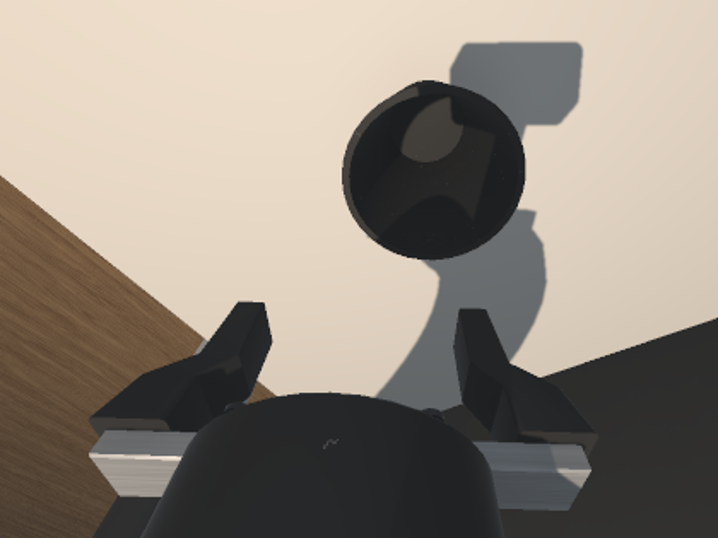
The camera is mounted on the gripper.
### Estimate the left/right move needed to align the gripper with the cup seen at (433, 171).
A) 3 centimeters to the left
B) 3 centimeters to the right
B

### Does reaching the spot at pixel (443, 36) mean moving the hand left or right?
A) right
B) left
A

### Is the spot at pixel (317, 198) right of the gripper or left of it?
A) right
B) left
B

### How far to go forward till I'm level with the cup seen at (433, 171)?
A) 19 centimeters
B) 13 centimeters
B

